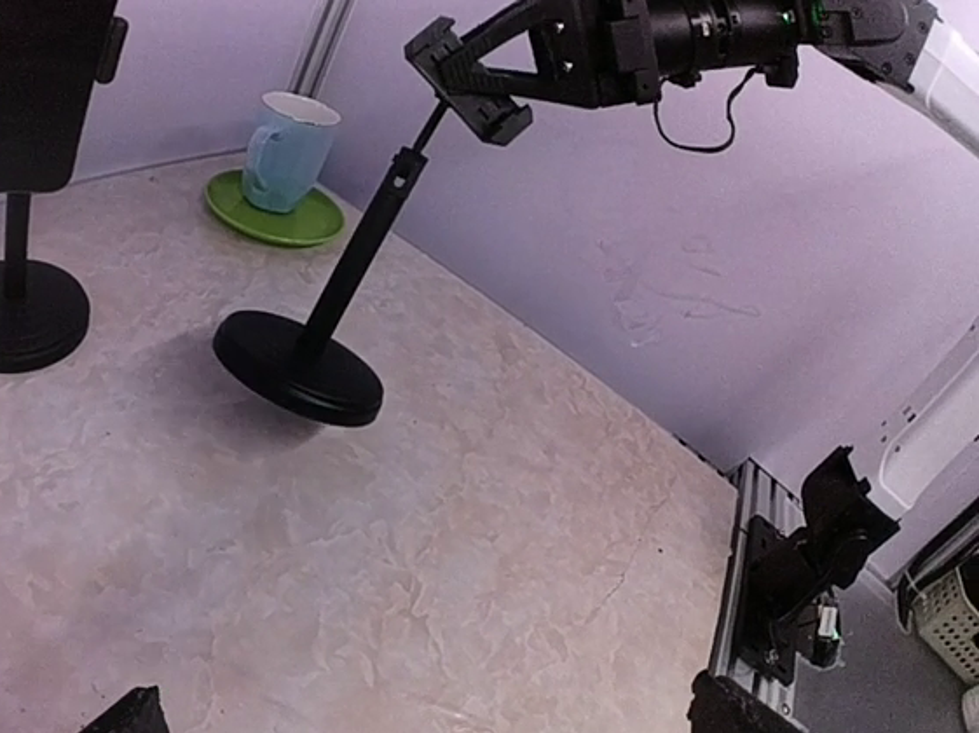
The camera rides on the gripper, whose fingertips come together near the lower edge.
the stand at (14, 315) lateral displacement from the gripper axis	Left 27.3 centimeters.
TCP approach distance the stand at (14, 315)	28.2 centimeters.
